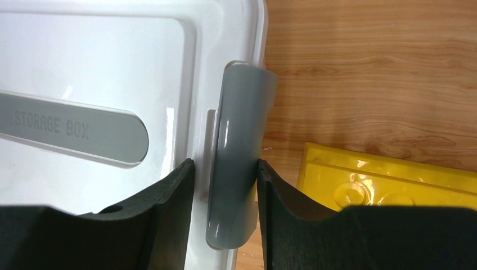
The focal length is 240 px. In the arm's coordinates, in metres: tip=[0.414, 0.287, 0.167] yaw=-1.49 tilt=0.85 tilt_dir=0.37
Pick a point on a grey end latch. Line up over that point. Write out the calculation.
Grey end latch: at (249, 82)
Where the gripper would land: (226, 165)
Gap right in the picture ≈ 0.019 m
Gap up in the picture ≈ 0.047 m
Picture right, in the arm's axes = (cos(yaw), sin(yaw)) = (cos(-1.49), sin(-1.49)) = (0.081, -0.997)
Picture up, in the arm's axes = (-sin(yaw), cos(yaw)) = (0.997, 0.081)
Move = gap right × picture right + gap up × picture up = 0.019 × (0.081, -0.997) + 0.047 × (0.997, 0.081) = (0.048, -0.015) m
New position = tip + move = (0.414, 0.287) + (0.048, -0.015) = (0.462, 0.272) m
Length of the move = √(0.048² + (-0.015)²) = 0.050 m
Lined up before moving (within 0.02 m)? 0.050 ≥ 0.02, so no
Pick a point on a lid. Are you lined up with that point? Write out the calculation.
Lid: at (125, 59)
Where the gripper would land: (226, 165)
Gap right in the picture ≈ -0.058 m
Gap up in the picture ≈ 0.064 m
Picture right, in the arm's axes = (cos(yaw), sin(yaw)) = (cos(-1.49), sin(-1.49)) = (0.081, -0.997)
Picture up, in the arm's axes = (-sin(yaw), cos(yaw)) = (0.997, 0.081)
Move = gap right × picture right + gap up × picture up = -0.058 × (0.081, -0.997) + 0.064 × (0.997, 0.081) = (0.059, 0.063) m
New position = tip + move = (0.414, 0.287) + (0.059, 0.063) = (0.473, 0.350) m
Length of the move = √(0.059² + 0.063²) = 0.086 m
Lined up (within 0.02 m)? 0.086 ≥ 0.02, so no
